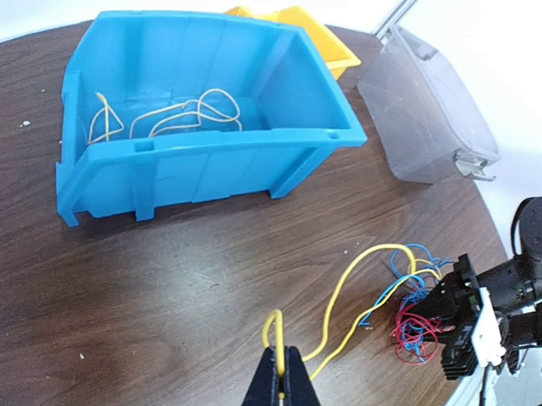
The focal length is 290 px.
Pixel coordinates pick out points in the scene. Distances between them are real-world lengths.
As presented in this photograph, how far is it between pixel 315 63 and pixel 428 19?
569mm

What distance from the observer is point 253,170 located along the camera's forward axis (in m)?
0.235

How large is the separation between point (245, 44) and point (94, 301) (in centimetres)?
27.5

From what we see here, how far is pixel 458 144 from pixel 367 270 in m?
0.189

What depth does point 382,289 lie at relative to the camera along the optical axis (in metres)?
0.316

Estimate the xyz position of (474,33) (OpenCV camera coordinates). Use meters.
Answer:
(0.454, -0.413, 0.460)

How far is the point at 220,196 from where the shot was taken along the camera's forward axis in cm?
26.9

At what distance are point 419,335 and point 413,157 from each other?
0.764 ft

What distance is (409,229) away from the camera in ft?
1.231

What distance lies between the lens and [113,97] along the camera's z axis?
0.247m

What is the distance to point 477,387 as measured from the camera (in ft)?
1.071

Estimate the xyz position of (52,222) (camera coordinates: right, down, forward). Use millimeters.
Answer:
(-197, 10, 196)

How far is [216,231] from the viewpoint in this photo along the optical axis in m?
0.261

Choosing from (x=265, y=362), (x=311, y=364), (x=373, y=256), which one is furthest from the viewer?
(x=373, y=256)

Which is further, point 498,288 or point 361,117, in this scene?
point 361,117

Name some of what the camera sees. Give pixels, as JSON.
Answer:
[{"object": "thin yellow wire cable", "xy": [381, 247]}]

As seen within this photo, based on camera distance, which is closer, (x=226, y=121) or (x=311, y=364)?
(x=311, y=364)

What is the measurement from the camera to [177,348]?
8.15 inches
